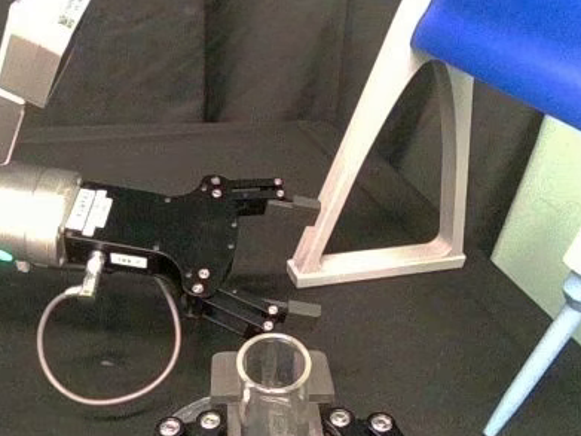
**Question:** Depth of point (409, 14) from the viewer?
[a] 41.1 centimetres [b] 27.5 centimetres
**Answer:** a

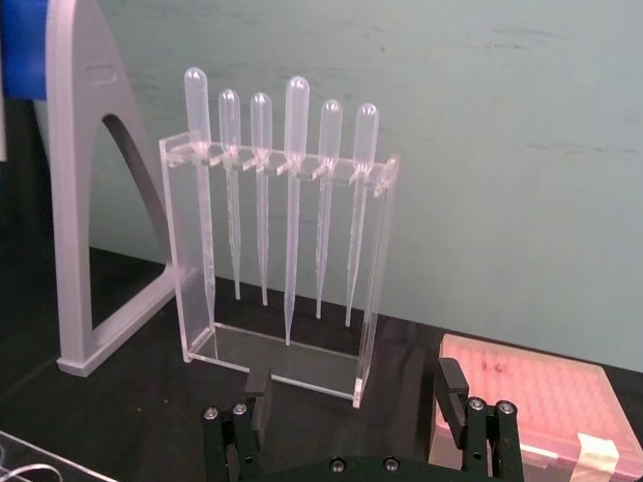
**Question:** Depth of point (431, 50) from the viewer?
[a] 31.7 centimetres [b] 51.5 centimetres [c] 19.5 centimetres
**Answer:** b

